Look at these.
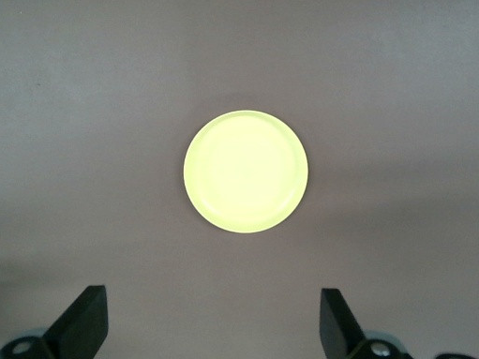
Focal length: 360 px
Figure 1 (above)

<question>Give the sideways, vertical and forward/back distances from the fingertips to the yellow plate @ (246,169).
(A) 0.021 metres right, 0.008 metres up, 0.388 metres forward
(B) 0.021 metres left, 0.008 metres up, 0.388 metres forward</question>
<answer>A</answer>
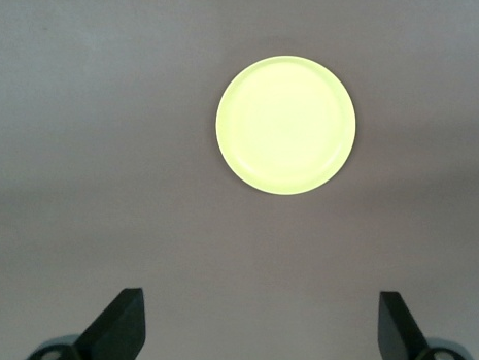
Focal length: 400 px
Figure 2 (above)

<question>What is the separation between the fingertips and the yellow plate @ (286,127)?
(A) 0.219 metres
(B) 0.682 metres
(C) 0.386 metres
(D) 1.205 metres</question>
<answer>C</answer>
